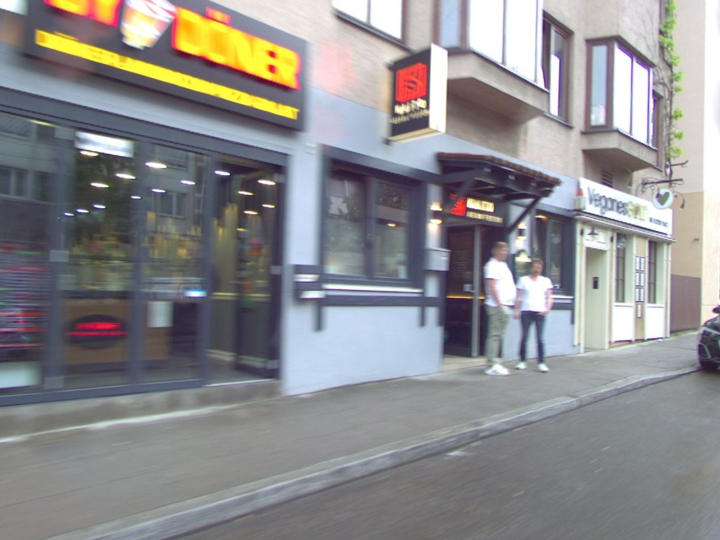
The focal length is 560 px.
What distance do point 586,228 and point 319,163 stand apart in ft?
23.0

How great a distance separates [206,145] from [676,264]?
16.8 meters

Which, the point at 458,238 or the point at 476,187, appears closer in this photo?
the point at 476,187

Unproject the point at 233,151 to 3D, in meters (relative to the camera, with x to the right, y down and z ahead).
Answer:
(-1.34, -1.21, 5.80)

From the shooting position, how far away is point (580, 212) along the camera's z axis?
11.5 meters

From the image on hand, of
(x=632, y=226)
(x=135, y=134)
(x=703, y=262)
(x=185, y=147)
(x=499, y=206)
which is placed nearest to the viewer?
(x=135, y=134)

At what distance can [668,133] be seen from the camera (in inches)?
592

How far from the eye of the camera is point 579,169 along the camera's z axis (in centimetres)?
1146

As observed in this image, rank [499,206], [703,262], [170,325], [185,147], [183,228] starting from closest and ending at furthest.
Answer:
[185,147], [170,325], [183,228], [499,206], [703,262]

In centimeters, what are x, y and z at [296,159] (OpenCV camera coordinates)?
(-74, -122, 635)

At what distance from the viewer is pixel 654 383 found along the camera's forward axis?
28.2 ft

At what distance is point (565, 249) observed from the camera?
1143cm

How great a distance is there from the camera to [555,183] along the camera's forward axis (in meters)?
9.11

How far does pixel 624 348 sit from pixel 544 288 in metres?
4.63

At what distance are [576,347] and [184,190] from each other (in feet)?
26.1

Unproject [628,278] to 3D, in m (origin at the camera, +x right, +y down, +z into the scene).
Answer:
(6.15, 0.20, 13.60)

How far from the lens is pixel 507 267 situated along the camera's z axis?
27.5 feet

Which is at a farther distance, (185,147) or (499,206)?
(499,206)

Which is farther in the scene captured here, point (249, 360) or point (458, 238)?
point (458, 238)

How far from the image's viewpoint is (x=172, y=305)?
22.1 ft

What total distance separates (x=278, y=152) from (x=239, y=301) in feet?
7.28

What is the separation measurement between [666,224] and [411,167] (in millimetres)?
9934

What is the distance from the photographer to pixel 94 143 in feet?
15.4
